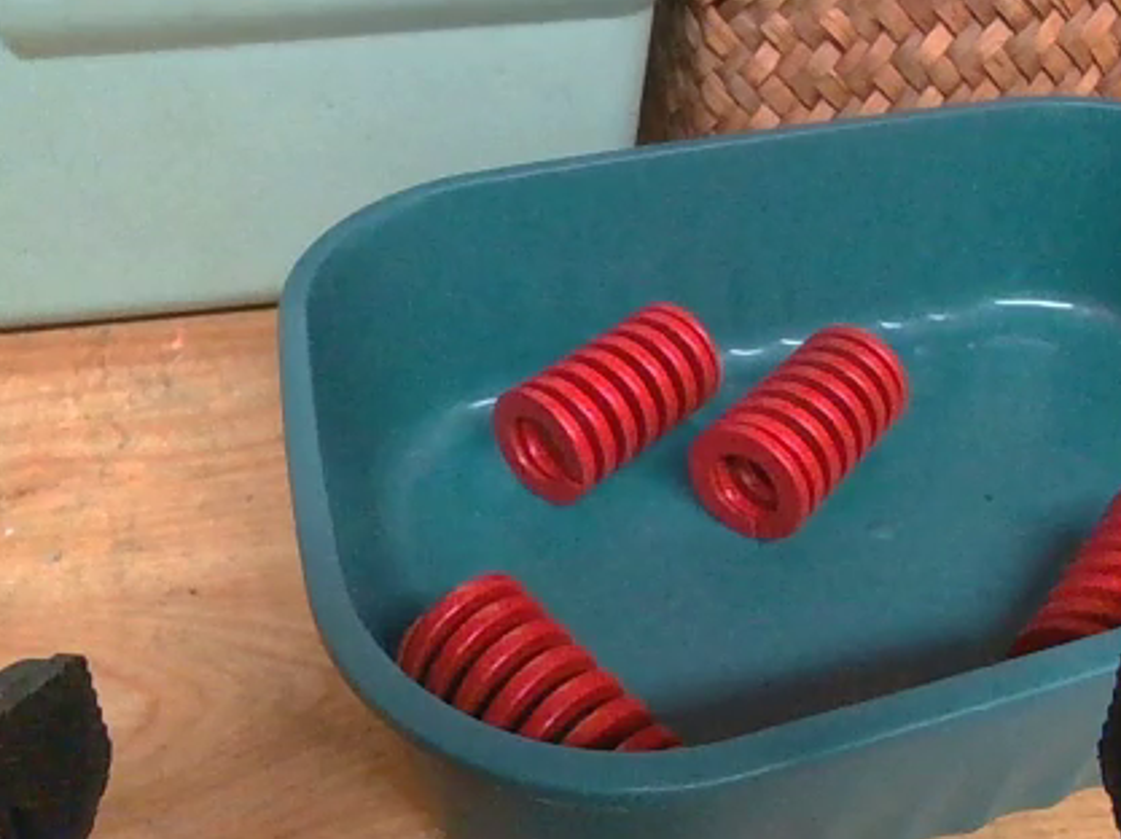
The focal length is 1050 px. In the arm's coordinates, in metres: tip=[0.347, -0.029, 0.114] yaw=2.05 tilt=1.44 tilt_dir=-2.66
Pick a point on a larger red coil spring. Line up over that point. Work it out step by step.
Larger red coil spring: pixel (487, 652)
Going straight down, the gripper lands: below the picture
Gap right in the picture ≈ -0.021 m
Gap up in the picture ≈ 0.062 m
Picture right, in the arm's axes = (cos(yaw), sin(yaw)) = (cos(2.05), sin(2.05)) = (-0.461, 0.887)
Picture up, in the arm's axes = (-sin(yaw), cos(yaw)) = (-0.887, -0.461)
Move = gap right × picture right + gap up × picture up = -0.021 × (-0.461, 0.887) + 0.062 × (-0.887, -0.461) = (-0.045, -0.047) m
Goal = tip + move = (0.347, -0.029) + (-0.045, -0.047) = (0.302, -0.076) m
Distance to move = √((-0.045)² + (-0.047)²) = 0.065 m
Lined up already (within 0.02 m)? 0.065 ≥ 0.02, so no
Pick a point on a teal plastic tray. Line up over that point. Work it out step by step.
Teal plastic tray: pixel (1116, 294)
Going straight down, the gripper lands: below the picture
Gap right in the picture ≈ 0.146 m
Gap up in the picture ≈ 0.196 m
Picture right, in the arm's axes = (cos(yaw), sin(yaw)) = (cos(2.05), sin(2.05)) = (-0.461, 0.887)
Picture up, in the arm's axes = (-sin(yaw), cos(yaw)) = (-0.887, -0.461)
Move = gap right × picture right + gap up × picture up = 0.146 × (-0.461, 0.887) + 0.196 × (-0.887, -0.461) = (-0.241, 0.039) m
Goal = tip + move = (0.347, -0.029) + (-0.241, 0.039) = (0.106, 0.010) m
Distance to move = √((-0.241)² + 0.039²) = 0.244 m
Lined up already (within 0.02 m)? 0.244 ≥ 0.02, so no
